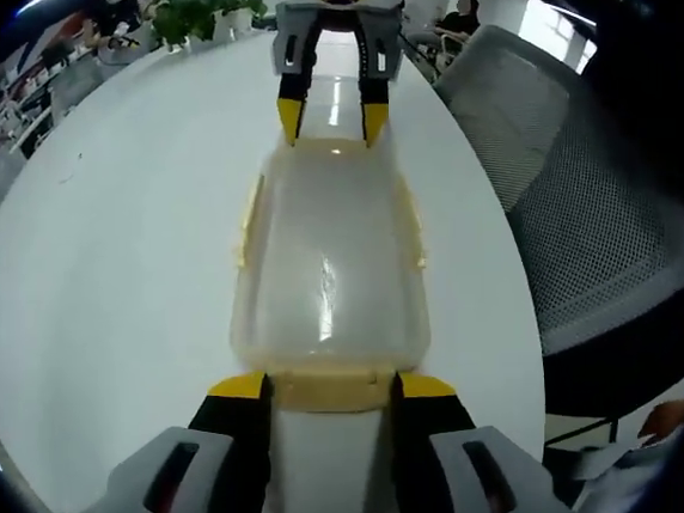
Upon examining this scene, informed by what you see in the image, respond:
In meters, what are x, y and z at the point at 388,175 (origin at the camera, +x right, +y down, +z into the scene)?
(0.038, -0.068, 0.202)

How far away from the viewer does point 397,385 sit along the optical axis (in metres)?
0.100

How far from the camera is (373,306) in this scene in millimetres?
145

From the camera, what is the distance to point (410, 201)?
0.615 ft

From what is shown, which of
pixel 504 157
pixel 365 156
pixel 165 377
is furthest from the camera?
pixel 504 157

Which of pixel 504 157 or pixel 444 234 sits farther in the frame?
pixel 504 157

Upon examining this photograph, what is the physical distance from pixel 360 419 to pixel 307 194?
0.507 feet

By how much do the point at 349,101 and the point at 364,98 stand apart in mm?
118

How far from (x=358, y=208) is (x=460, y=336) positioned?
0.112 m

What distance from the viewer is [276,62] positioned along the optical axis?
152 millimetres

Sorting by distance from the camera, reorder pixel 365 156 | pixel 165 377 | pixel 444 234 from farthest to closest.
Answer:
pixel 365 156 → pixel 444 234 → pixel 165 377

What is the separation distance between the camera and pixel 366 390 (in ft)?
0.379

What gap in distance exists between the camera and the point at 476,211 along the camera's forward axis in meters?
0.192

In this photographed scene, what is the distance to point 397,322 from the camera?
0.461 ft

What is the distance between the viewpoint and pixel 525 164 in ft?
0.724

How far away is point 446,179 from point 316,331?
171mm

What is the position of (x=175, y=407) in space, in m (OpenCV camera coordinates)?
(-0.096, 0.087, 0.103)

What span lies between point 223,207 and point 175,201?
0.166 ft

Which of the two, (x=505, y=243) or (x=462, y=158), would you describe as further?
(x=462, y=158)

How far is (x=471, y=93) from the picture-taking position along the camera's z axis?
30.2cm

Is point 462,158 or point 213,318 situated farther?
point 462,158

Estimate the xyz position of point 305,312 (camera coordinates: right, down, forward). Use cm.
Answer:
(-2.1, 3.2, 14.0)

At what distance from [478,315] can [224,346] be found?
15.8 cm
